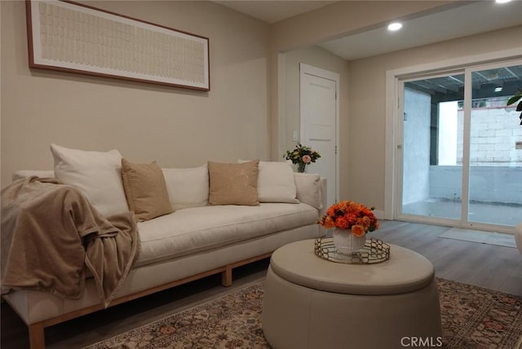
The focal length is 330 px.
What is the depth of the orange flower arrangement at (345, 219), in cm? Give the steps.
Endpoints: (325, 211), (379, 225)
Actual size ~ 27.2 cm
Size in the image = sqrt((379 - 325)**2 + (225 - 211)**2) = 56 px
Distance from the camera = focal length * actual size / size in the image = 330 * 27.2 / 56 = 160.3 cm
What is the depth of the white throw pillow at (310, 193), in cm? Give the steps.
Endpoints: (316, 174), (316, 209)
Actual size ~ 33.4 cm
Size in the image = 209 - 174 = 35 px
Distance from the camera = focal length * actual size / size in the image = 330 * 33.4 / 35 = 314.9 cm
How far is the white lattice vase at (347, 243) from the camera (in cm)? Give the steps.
Endpoints: (333, 240), (365, 240)
Actual size ~ 16.4 cm
Size in the image = 365 - 333 = 32 px
Distance from the camera = focal length * actual size / size in the image = 330 * 16.4 / 32 = 169.1 cm
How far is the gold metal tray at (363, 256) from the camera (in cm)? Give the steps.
Endpoints: (314, 250), (390, 251)
Actual size ~ 39.5 cm
Size in the image = sqrt((390 - 314)**2 + (251 - 250)**2) = 76 px
Distance from the camera = focal length * actual size / size in the image = 330 * 39.5 / 76 = 171.5 cm
